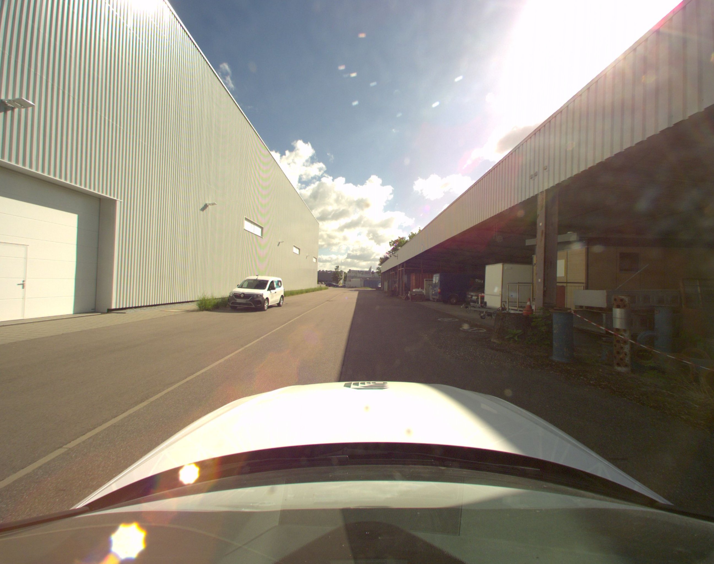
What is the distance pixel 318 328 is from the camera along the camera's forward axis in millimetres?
9158

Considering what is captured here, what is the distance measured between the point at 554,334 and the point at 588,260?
164 inches

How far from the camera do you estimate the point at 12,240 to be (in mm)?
7884

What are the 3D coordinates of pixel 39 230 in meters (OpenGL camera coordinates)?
(-10.31, 1.57, -8.55)

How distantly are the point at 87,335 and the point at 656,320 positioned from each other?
1268cm

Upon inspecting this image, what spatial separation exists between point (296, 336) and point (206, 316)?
5.53 m

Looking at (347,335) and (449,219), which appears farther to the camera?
(449,219)

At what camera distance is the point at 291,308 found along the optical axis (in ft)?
51.6

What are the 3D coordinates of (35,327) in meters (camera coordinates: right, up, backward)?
(-9.02, -1.29, -7.39)

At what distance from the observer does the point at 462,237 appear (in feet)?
70.2

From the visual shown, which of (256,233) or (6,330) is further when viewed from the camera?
(256,233)

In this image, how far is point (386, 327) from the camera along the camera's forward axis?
9268 millimetres

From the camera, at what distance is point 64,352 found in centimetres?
545

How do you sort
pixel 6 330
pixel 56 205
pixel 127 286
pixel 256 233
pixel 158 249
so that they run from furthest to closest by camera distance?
pixel 256 233, pixel 158 249, pixel 127 286, pixel 56 205, pixel 6 330

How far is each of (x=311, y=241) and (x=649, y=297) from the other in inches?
1918

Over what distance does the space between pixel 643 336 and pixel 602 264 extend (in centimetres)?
339

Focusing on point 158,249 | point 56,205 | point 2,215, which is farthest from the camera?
point 158,249

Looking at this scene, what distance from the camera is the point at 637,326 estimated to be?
5473 mm

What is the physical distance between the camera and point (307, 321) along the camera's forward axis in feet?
35.8

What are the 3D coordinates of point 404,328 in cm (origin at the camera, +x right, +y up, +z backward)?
(144, -161, -899)

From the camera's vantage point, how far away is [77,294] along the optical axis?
32.0 ft

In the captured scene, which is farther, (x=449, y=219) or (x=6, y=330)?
(x=449, y=219)

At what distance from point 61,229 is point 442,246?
2528 cm
